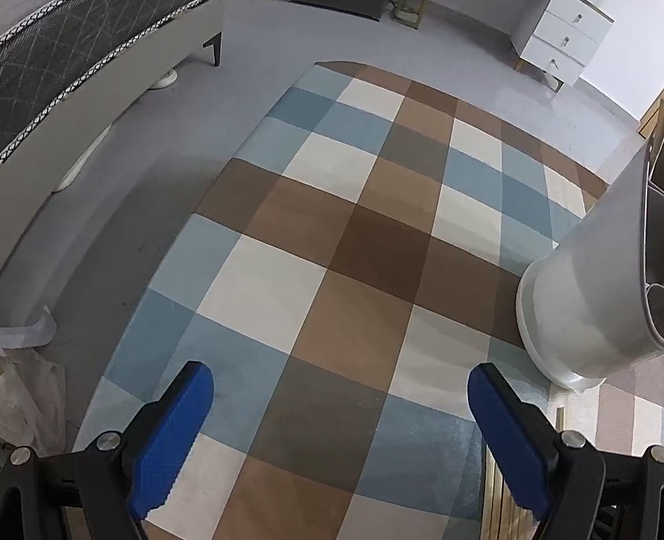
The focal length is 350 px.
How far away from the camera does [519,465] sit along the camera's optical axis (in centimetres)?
6.9

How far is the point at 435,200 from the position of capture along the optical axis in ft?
0.92

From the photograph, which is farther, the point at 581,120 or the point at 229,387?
the point at 581,120

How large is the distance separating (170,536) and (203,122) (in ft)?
2.77

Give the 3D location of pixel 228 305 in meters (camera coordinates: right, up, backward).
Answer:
(-0.063, -0.021, -0.206)

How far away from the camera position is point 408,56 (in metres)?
1.17

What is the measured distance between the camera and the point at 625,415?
0.21 m

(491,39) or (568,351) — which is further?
(491,39)

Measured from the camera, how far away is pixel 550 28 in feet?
3.60

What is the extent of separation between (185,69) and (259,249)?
3.213 feet

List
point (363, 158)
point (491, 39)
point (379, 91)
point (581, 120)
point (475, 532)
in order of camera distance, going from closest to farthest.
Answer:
point (475, 532), point (363, 158), point (379, 91), point (581, 120), point (491, 39)

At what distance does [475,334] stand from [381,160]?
16.5 cm

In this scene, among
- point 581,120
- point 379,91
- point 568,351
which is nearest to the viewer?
point 568,351

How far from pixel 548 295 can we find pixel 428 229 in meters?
0.10

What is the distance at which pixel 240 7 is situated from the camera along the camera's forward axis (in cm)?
121.0

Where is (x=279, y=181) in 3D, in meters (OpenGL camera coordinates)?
(-0.040, 0.067, -0.260)

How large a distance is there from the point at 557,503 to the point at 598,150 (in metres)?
1.76

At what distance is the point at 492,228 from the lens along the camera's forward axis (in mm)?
279

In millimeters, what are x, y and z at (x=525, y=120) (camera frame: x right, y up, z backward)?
(746, 583, -1122)

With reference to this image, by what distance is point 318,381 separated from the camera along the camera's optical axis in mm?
193

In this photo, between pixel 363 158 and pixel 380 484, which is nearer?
pixel 380 484

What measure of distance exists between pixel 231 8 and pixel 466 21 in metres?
1.29

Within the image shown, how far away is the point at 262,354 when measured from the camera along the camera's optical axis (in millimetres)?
195
